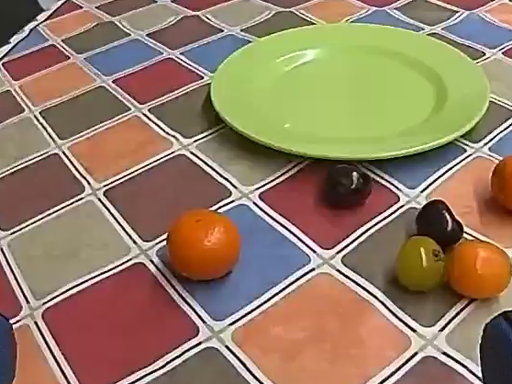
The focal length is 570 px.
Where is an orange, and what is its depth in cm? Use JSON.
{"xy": [200, 240], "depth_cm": 29.0}
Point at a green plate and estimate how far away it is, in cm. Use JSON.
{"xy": [343, 90], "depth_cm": 45.5}
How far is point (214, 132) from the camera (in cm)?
42.8
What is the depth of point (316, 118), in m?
0.423
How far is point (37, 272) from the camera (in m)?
0.319
